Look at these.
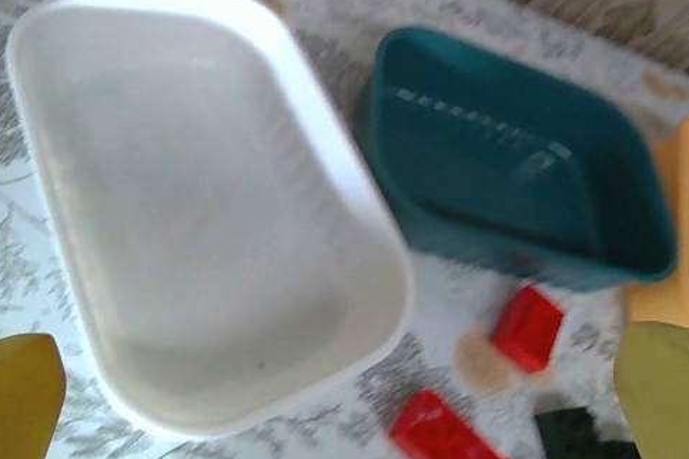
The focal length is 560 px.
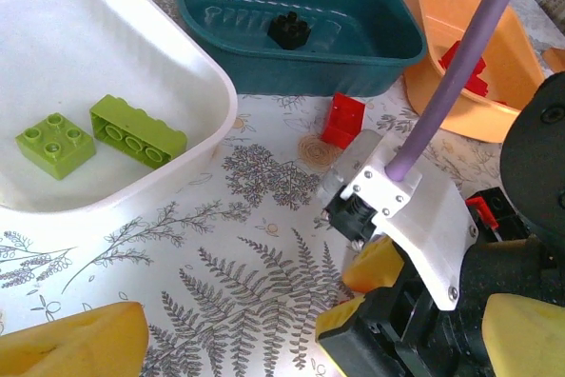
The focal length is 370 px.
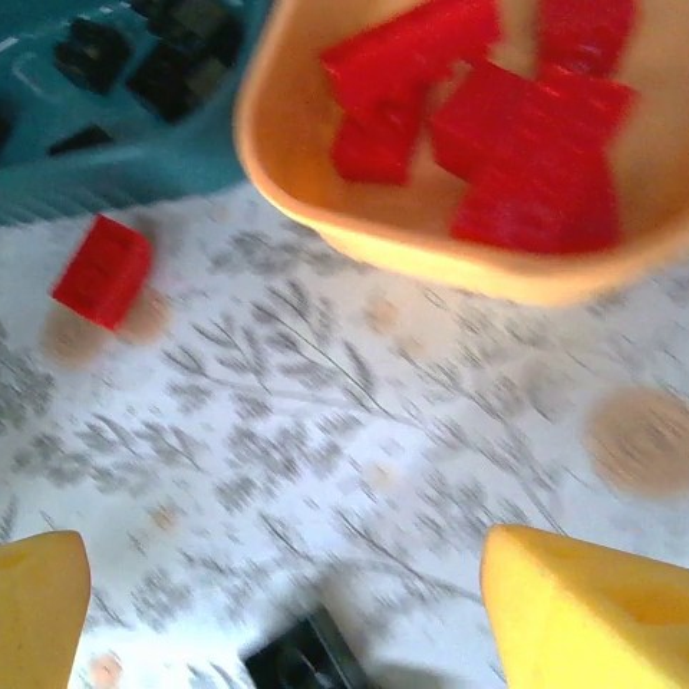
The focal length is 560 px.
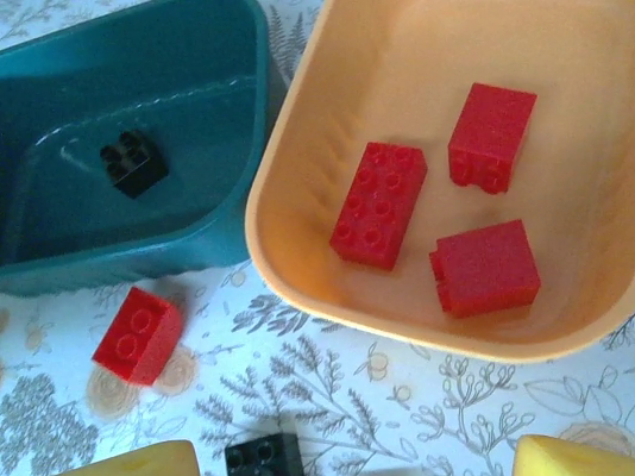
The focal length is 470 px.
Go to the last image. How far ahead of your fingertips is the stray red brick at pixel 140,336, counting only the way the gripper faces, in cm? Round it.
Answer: 15
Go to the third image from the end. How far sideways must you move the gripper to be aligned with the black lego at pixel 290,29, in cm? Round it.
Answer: left 2
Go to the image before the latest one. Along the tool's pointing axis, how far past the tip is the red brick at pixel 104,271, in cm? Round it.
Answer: 19
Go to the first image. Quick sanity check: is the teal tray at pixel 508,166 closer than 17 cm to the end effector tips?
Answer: nope
